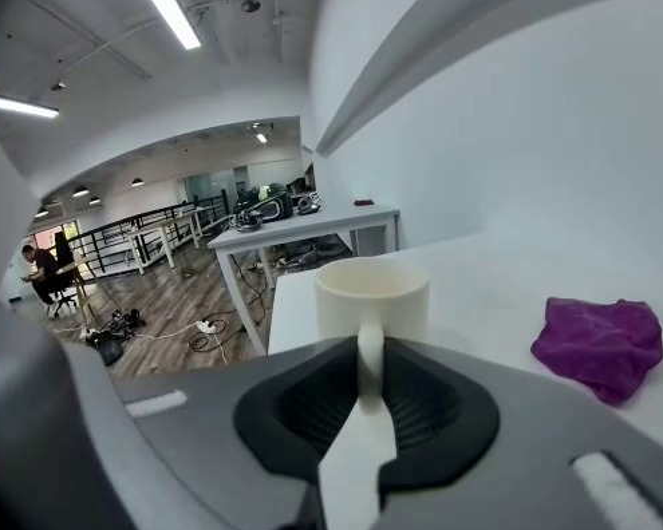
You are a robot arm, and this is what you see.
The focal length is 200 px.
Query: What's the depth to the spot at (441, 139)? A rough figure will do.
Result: 22 inches
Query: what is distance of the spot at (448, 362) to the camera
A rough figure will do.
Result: 3 inches
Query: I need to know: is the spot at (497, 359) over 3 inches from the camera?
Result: yes
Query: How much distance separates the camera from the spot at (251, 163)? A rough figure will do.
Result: 173 inches
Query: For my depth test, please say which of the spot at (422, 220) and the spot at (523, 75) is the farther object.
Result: the spot at (422, 220)
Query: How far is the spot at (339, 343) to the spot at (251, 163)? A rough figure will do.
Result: 207 inches
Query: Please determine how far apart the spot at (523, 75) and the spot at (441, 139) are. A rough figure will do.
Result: 14 inches
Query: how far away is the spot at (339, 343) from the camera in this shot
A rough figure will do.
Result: 4 inches
